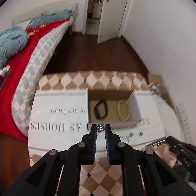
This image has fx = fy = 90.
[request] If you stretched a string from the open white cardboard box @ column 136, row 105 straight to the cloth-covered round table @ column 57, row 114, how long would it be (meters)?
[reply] 0.294 meters
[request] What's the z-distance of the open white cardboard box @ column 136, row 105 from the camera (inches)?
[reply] 12.2 inches
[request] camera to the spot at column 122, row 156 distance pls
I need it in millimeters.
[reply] 62 millimeters
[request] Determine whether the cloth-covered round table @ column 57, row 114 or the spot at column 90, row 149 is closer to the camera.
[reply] The spot at column 90, row 149
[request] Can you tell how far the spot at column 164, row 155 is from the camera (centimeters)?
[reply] 26.2 centimeters
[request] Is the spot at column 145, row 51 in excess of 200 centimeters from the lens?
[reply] No
